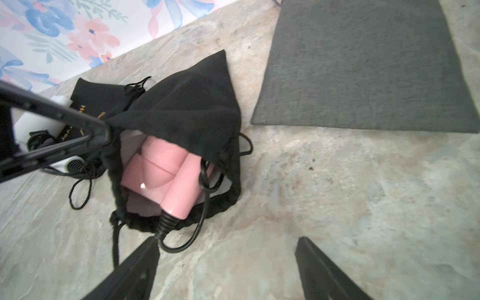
For someone opposite the camera, to bring the pink hair dryer located at 169,191 closer to the grey cloth pouch located at 364,68, should I say move it to your right or left?
=> left
After rotating the picture half a turn, is the black pouch located at 187,111 on the left or right of the grey cloth pouch located at 364,68?
=> right
